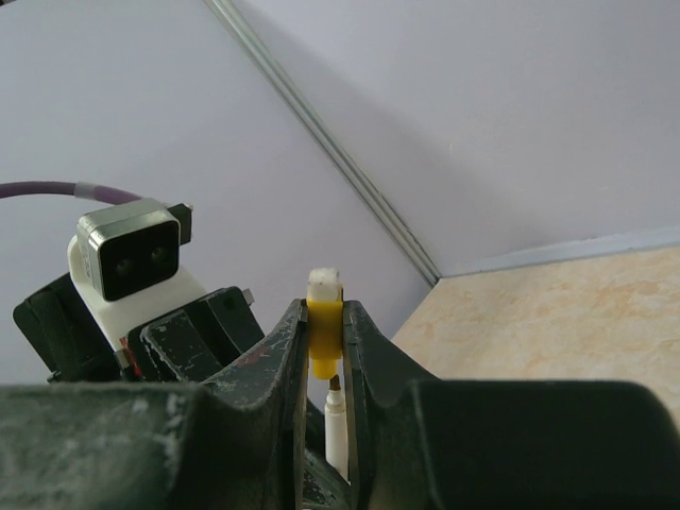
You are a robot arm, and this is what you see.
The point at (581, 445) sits 3.2 centimeters from the camera.
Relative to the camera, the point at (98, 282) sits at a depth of 20.2 centimeters.
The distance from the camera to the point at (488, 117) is 65.6 centimeters.
